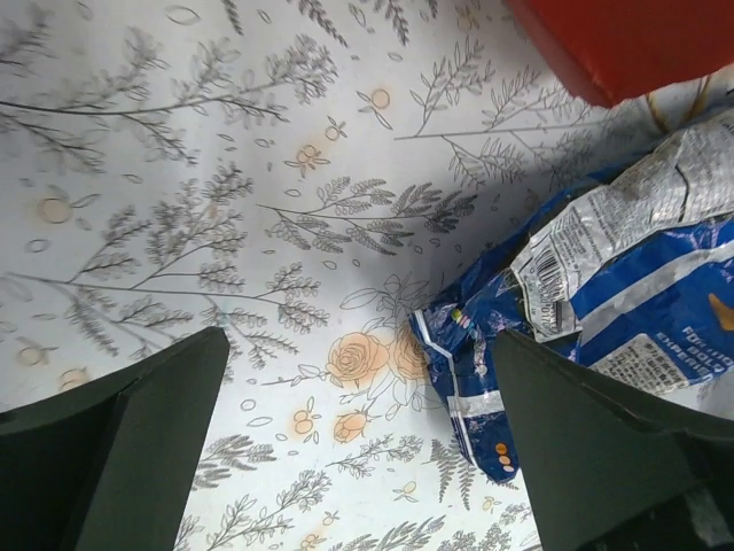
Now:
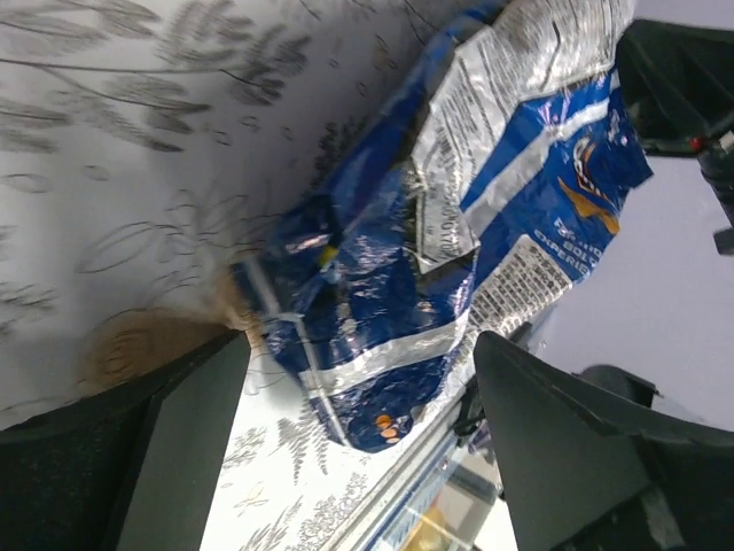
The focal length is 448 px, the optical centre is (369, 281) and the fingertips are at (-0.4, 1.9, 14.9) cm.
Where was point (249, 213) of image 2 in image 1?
[430, 291]
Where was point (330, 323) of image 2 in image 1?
[470, 364]
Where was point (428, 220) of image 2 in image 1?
[531, 305]
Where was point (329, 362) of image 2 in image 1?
[466, 392]
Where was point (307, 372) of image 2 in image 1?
[452, 397]
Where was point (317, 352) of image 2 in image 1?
[459, 383]
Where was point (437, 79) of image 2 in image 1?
[543, 222]
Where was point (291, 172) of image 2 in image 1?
[457, 270]
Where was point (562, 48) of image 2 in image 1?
[693, 191]
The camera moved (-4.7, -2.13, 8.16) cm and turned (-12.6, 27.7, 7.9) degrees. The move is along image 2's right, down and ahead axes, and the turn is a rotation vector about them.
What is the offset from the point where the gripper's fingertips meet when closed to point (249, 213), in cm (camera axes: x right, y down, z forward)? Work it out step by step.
In image 1: (430, 291)
Lens distortion: small
With the camera's turn undone = (430, 291) rotated by (12.6, -27.7, -7.9) degrees = (199, 194)
Parallax in x = 199 - 249 = -50 px
Pixels from centre = 199 - 369 = -170 px
Depth = (focal length * move right - pixels from centre * move ahead) / parallax = (448 * (-4.7) - (-170) * 8.16) / (-50) = (-2105.6 - (-1387.2)) / (-50) = -718.4 / (-50) = 14.4 cm
Right of the camera = (x - centre x) * depth / focal length = (249 - 369) * 14.4 / 448 = -3.9 cm
Down from the camera = (y - centre y) * depth / focal length = (213 - 281) * 14.4 / 448 = -2.2 cm
Offset = (right, down, depth) - fingertips = (-3.9, -2.2, 14.4) - (-0.4, 1.9, 14.9) = (-3.5, -4.1, -0.5) cm
If I closed now, would that point be between the fingertips? no
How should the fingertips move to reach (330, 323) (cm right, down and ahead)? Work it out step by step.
In image 1: (470, 364)
Lens distortion: small
With the camera's turn undone = (470, 364) rotated by (12.6, -27.7, -7.9) degrees = (252, 264)
Parallax in x = 252 - 330 = -78 px
Pixels from centre = 252 - 369 = -117 px
Depth = (focal length * move right - pixels from centre * move ahead) / parallax = (448 * (-4.7) - (-117) * 8.16) / (-78) = (-2105.6 - (-954.72)) / (-78) = -1150.88 / (-78) = 14.8 cm
Right of the camera = (x - centre x) * depth / focal length = (330 - 369) * 14.8 / 448 = -1.3 cm
Down from the camera = (y - centre y) * depth / focal length = (323 - 281) * 14.8 / 448 = 1.4 cm
Offset = (right, down, depth) - fingertips = (-1.3, 1.4, 14.8) - (-0.4, 1.9, 14.9) = (-0.9, -0.5, -0.1) cm
If I closed now, would that point be between the fingertips? yes
